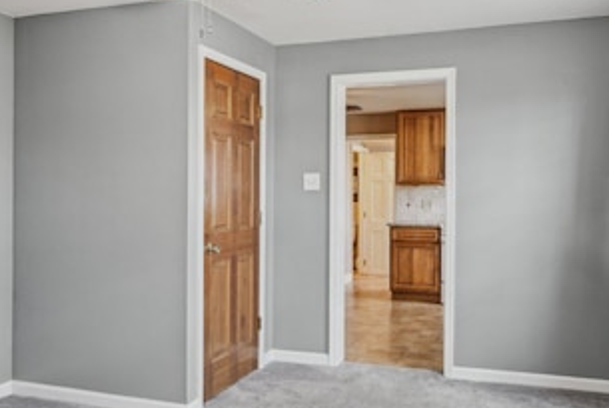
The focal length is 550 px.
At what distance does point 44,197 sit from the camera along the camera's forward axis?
11.8 feet

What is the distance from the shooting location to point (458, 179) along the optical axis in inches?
146

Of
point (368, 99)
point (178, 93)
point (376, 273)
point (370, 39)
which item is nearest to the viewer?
point (178, 93)

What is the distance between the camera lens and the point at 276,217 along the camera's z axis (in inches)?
168

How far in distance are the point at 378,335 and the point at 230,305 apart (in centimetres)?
181

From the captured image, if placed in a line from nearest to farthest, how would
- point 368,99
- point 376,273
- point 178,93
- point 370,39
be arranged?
point 178,93
point 370,39
point 368,99
point 376,273

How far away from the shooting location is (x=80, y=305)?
3.50 m

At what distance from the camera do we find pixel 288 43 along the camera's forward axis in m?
4.15

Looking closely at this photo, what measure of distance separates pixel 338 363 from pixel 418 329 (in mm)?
1347

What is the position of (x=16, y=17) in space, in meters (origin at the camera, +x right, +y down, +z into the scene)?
(-1.81, -1.20, 3.64)

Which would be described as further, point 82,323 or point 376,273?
point 376,273

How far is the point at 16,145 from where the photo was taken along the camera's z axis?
3.68 m

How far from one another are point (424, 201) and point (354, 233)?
229 cm

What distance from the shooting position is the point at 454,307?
3.74 metres

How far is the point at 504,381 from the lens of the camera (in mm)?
3632

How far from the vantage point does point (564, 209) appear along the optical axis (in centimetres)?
348

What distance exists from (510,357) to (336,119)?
6.80 feet

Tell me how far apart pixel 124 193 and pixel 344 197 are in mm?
1606

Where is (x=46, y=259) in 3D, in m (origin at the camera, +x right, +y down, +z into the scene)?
(-1.60, 0.34, 3.60)

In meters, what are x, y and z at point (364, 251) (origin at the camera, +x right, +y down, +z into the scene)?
(1.00, 0.74, 8.75)

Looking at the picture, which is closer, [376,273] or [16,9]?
[16,9]

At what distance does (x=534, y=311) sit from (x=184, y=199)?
236 centimetres

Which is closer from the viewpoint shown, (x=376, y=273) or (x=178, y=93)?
(x=178, y=93)
